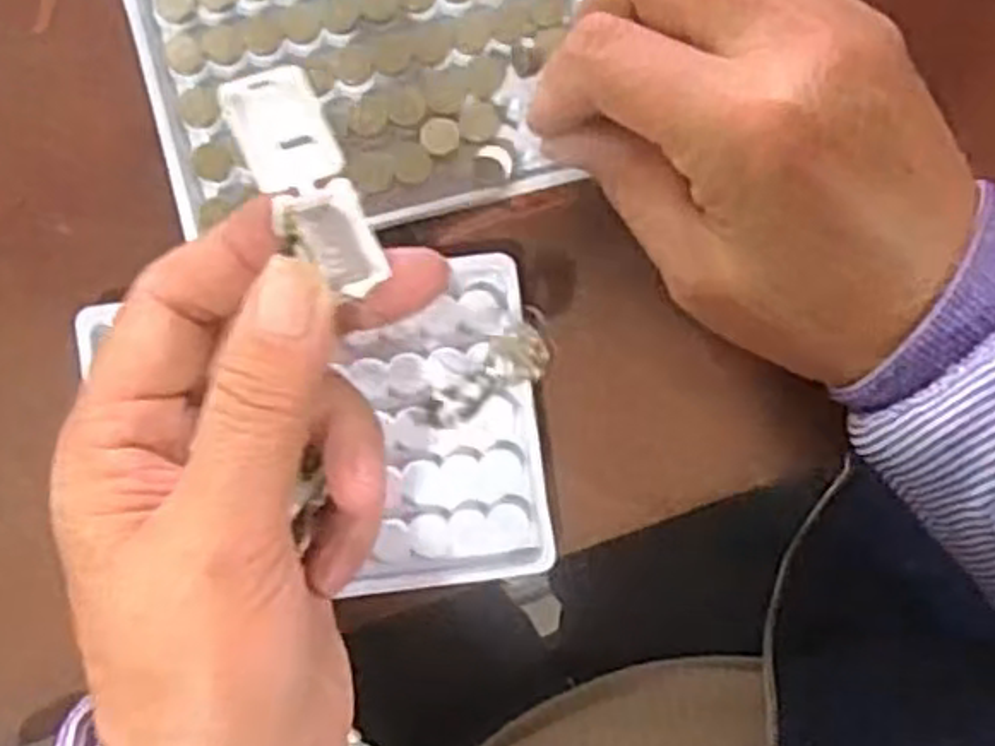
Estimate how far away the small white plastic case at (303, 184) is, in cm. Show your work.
Edges: (258, 73), (361, 301)
True span ≈ 5.7 cm
Span in the image = √((361 − 258)² + (301 − 73)²) = 250 px
Focal length ≈ 1070 px
Distance = focal length × true span / span in the image = 1070 × 5.7 / 250 = 24.4 cm
